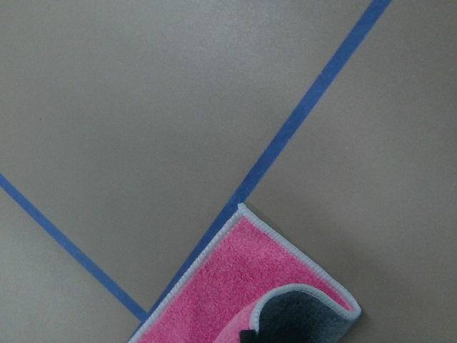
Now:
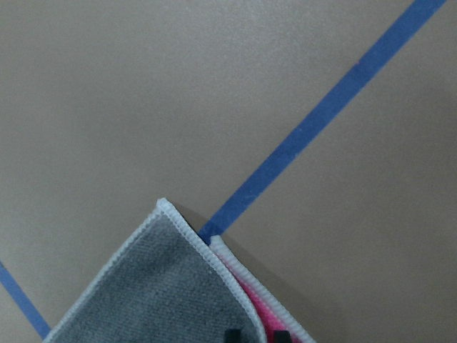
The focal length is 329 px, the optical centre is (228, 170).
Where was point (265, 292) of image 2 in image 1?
[279, 236]
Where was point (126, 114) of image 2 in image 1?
[165, 127]
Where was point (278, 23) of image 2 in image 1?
[266, 52]
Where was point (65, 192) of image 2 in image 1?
[124, 189]
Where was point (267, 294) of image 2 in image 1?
[280, 237]
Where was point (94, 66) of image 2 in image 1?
[136, 95]
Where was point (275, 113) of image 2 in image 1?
[271, 113]
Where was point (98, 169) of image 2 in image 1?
[148, 169]
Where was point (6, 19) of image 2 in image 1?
[62, 67]
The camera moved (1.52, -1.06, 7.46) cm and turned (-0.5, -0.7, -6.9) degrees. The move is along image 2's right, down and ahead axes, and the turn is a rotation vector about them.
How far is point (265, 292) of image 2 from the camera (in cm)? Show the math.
Same point in image 1: (279, 236)
Lens distortion: small
With the camera's turn undone = (279, 236) rotated by (0.5, 0.7, 6.9) degrees = (275, 239)
Shift in y = 239 - 292 = -53 px
Pixels from centre = 239 - 170 = 69 px
Depth = (focal length * move down - pixels from centre * move ahead) / shift = (329 * (-1.06) - 69 * 7.46) / (-53) = (-348.74 - 514.74) / (-53) = -863.48 / (-53) = 16.3 cm
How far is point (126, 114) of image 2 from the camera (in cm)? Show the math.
Same point in image 1: (165, 127)
Lens distortion: small
With the camera's turn undone = (165, 127) rotated by (0.5, 0.7, 6.9) degrees = (175, 117)
Shift in x = 175 - 126 = 49 px
Pixels from centre = 175 - 228 = -53 px
Depth = (focal length * move right - pixels from centre * move ahead) / shift = (329 * 1.52 - (-53) * 7.46) / 49 = (500.08 - (-395.38)) / 49 = 895.46 / 49 = 18.3 cm
